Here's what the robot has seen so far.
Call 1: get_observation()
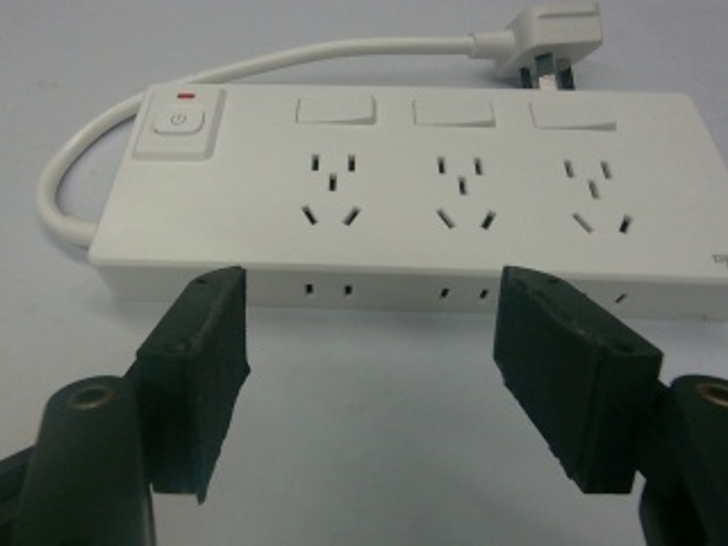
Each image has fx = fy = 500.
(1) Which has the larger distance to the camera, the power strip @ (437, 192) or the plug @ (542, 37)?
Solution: The plug
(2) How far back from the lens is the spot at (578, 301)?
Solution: About 8.6 cm
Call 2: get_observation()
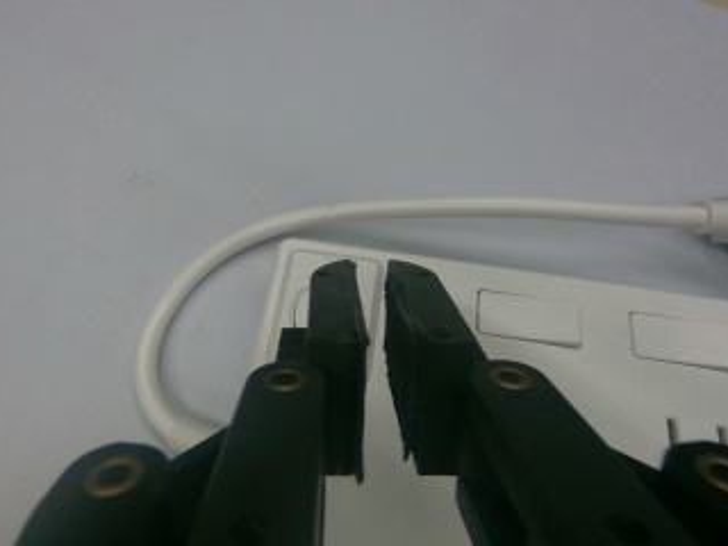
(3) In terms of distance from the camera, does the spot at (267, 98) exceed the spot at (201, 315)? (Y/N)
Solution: Y
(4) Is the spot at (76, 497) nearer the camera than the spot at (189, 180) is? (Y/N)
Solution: Y
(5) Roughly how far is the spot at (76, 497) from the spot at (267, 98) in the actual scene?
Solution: About 19.3 cm
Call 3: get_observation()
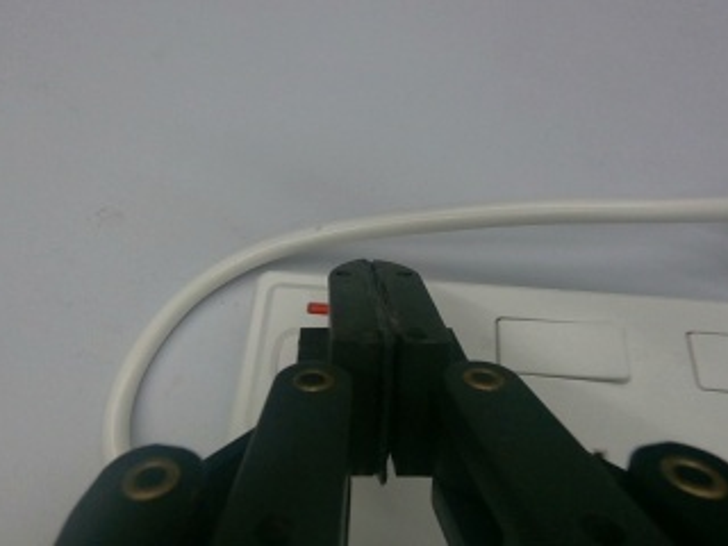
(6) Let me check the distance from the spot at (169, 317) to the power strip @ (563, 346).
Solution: About 11.0 cm
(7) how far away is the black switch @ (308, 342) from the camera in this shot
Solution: About 8.7 cm
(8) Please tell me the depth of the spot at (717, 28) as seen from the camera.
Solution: About 20.4 cm
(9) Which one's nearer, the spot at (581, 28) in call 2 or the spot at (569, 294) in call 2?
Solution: The spot at (569, 294) in call 2
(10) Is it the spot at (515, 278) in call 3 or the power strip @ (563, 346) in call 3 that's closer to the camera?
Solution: The power strip @ (563, 346) in call 3
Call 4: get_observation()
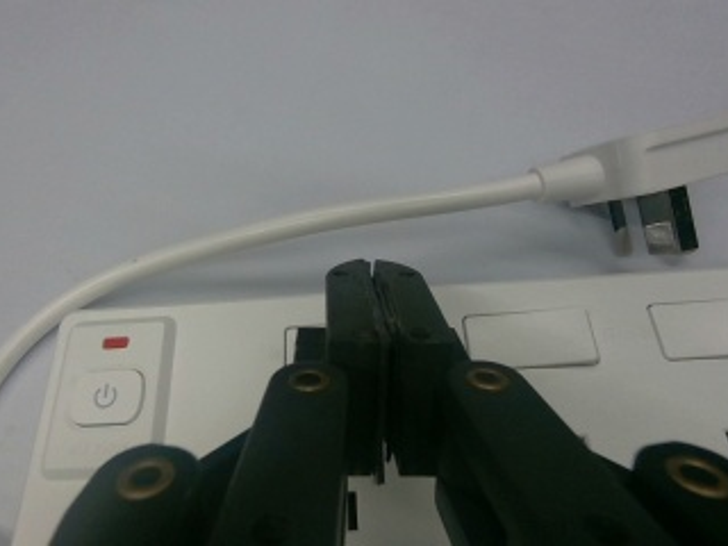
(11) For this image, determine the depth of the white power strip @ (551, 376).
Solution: About 11.7 cm
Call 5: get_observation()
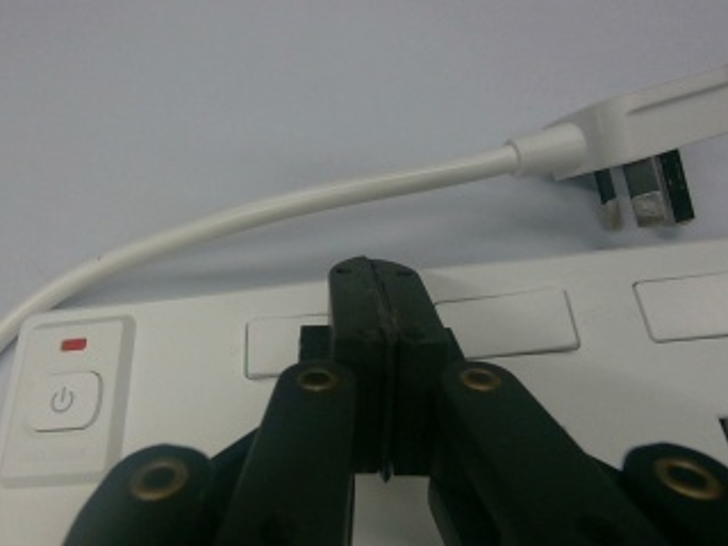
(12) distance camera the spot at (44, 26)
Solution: About 21.3 cm
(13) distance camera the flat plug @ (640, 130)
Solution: About 11.9 cm
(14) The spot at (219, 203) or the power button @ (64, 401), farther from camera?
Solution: The spot at (219, 203)
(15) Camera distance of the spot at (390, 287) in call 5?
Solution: About 9.1 cm
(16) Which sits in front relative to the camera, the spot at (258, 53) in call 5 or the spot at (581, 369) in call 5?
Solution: The spot at (581, 369) in call 5
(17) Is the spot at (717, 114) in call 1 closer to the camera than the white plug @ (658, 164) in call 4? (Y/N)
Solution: N
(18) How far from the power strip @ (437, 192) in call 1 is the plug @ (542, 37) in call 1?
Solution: About 8.8 cm
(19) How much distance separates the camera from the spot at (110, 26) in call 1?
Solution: About 25.5 cm
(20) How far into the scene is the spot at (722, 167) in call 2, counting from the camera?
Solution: About 20.9 cm
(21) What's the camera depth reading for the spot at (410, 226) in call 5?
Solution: About 15.3 cm
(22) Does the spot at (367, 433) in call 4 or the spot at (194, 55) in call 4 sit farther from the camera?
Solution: The spot at (194, 55) in call 4
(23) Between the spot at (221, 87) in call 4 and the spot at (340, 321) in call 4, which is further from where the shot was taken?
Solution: The spot at (221, 87) in call 4
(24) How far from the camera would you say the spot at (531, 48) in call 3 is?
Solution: About 20.2 cm
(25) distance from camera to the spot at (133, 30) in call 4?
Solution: About 21.8 cm
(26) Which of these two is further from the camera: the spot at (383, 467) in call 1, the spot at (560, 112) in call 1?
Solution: The spot at (560, 112) in call 1
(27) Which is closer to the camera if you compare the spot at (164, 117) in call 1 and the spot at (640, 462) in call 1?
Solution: The spot at (640, 462) in call 1
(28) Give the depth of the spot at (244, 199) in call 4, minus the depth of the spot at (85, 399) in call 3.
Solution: 3.2 cm
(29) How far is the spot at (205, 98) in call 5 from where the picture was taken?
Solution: About 18.4 cm
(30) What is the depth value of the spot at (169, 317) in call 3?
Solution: About 14.7 cm
